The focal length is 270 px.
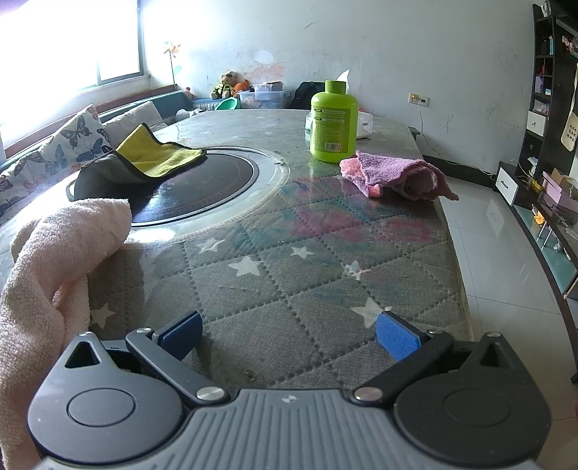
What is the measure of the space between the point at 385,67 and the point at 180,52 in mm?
2164

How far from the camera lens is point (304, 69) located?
205.6cm

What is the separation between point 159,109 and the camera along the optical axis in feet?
6.724

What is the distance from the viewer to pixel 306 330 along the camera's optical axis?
0.157 meters

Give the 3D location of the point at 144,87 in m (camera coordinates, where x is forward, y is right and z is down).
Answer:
(2.491, -1.785, -2.008)

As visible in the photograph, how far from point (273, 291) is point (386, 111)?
240.2 centimetres

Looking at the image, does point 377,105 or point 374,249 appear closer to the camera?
point 374,249

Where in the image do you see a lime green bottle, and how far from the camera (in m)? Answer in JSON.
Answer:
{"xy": [332, 123], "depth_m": 0.338}

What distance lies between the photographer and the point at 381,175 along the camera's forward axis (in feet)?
0.893

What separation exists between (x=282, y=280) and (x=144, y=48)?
3692 mm

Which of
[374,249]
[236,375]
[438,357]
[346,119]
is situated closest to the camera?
[438,357]

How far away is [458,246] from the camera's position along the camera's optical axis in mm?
1366

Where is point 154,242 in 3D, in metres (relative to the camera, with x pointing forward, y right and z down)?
(0.231, -0.128, -0.008)

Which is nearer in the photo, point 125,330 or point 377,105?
point 125,330

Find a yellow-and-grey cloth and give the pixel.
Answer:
(144,163)

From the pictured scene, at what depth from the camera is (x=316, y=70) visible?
2.031m

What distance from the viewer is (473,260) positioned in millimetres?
1270

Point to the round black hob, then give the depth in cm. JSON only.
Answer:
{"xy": [201, 188], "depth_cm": 33.0}

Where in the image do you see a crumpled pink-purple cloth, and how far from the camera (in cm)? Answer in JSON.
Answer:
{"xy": [397, 173], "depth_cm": 26.1}

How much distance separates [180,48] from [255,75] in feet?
3.351

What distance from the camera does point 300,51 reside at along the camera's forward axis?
1.967m
